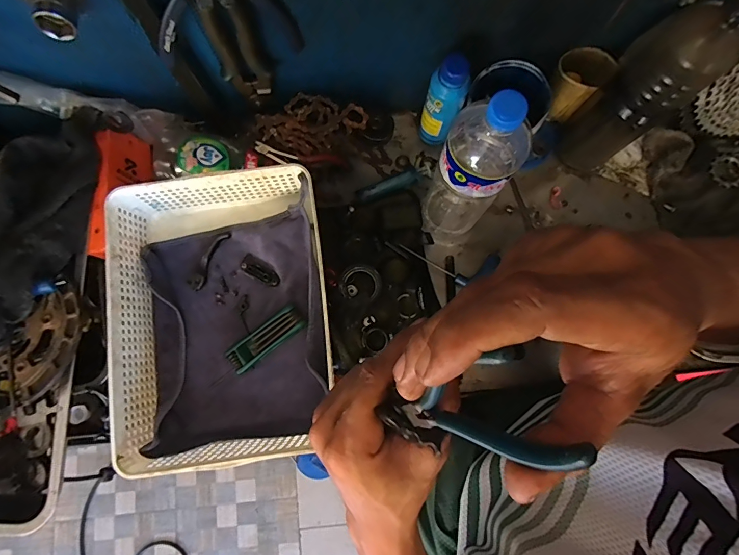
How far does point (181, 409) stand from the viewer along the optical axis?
19.86 inches

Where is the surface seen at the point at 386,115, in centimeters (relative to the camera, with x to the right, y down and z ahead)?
(2.4, -23.6, 57.8)

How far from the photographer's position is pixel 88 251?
0.49 meters

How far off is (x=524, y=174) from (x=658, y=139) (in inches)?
8.17

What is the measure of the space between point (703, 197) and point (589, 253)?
599mm

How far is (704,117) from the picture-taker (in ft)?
1.84

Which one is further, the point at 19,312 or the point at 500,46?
the point at 500,46

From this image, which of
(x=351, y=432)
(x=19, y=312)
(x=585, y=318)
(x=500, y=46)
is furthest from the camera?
(x=500, y=46)

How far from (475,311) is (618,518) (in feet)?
0.68

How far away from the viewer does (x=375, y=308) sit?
552 millimetres

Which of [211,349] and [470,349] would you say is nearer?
[470,349]

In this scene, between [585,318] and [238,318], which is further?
[238,318]

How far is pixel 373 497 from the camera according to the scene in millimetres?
225

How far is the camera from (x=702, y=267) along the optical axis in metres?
0.20

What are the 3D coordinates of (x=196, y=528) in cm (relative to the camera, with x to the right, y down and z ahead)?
(-55.4, 80.7, 127.4)

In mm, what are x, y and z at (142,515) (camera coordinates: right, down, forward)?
(-736, 771, 1285)

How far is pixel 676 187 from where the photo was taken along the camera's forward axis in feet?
1.91

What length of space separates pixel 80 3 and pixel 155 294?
1.015ft

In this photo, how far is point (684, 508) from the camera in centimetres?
20.7

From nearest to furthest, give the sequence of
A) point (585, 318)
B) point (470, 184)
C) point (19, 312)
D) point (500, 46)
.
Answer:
1. point (585, 318)
2. point (470, 184)
3. point (19, 312)
4. point (500, 46)

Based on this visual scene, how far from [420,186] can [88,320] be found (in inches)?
19.19

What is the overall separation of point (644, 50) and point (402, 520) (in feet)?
1.74

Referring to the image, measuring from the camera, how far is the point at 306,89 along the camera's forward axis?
53.3cm
